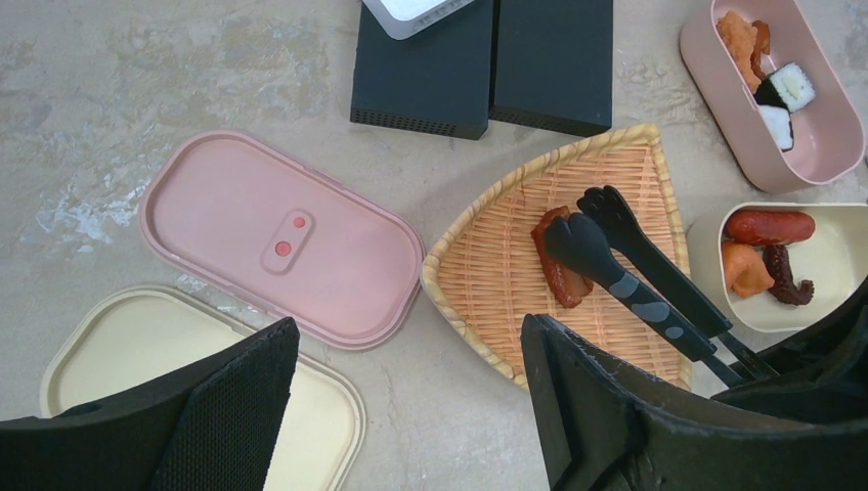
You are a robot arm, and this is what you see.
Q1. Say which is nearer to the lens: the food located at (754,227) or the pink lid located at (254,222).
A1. Looks like the pink lid.

